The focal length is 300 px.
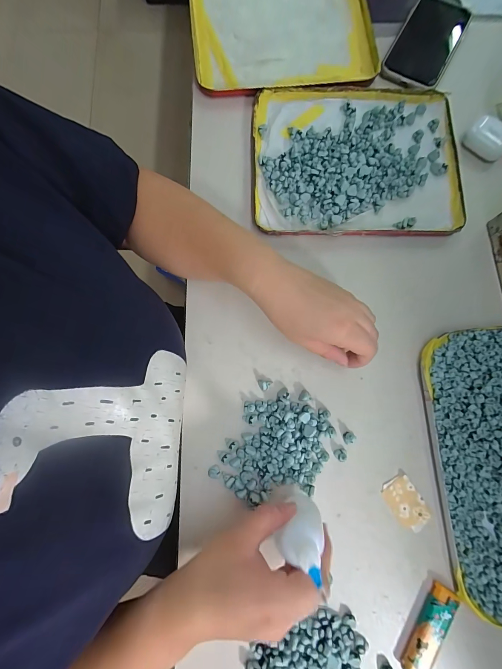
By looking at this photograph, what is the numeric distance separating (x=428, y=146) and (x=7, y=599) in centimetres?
56.0

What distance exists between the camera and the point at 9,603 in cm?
15.0

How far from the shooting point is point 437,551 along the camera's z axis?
11.82 inches

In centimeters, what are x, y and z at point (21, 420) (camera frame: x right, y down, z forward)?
(-12.6, 4.7, 16.4)

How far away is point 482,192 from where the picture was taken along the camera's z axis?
1.256 ft

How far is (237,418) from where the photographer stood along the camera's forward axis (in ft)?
1.052

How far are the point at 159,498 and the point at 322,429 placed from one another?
0.165 meters

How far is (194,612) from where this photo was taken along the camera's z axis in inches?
8.47

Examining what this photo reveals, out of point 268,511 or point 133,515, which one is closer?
point 133,515

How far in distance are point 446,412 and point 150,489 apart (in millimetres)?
293

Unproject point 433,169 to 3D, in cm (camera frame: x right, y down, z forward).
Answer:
(22.7, -20.5, 38.0)

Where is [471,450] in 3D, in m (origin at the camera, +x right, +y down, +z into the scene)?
(0.220, 0.116, 0.308)

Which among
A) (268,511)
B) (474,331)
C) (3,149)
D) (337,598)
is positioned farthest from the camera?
(474,331)

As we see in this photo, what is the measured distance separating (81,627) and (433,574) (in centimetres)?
30.6

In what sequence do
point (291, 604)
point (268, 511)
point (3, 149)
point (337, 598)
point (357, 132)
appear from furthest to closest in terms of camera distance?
point (357, 132), point (337, 598), point (268, 511), point (291, 604), point (3, 149)

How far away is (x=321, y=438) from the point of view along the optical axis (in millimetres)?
312

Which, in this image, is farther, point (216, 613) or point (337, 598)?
point (337, 598)

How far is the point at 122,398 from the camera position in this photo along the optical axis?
21.8 centimetres

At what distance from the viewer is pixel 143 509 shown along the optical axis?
22.3 centimetres

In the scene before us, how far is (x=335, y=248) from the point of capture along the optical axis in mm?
356

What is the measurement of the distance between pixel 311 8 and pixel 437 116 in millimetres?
239

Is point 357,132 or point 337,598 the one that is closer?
point 337,598

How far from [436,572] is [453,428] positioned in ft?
0.451
